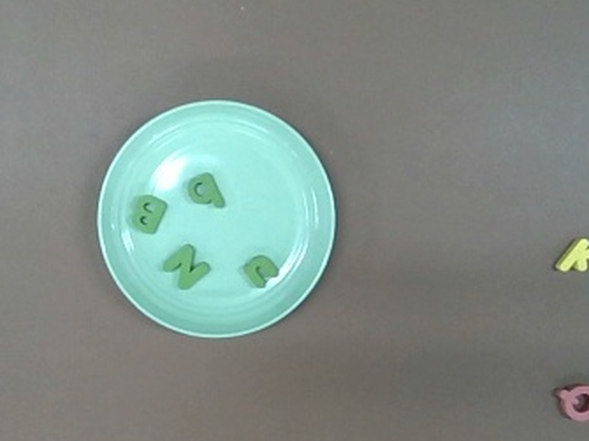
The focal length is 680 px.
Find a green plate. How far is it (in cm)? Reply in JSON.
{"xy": [217, 215], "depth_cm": 59.4}
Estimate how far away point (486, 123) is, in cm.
58.4
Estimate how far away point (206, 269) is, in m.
0.60
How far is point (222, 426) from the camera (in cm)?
62.3
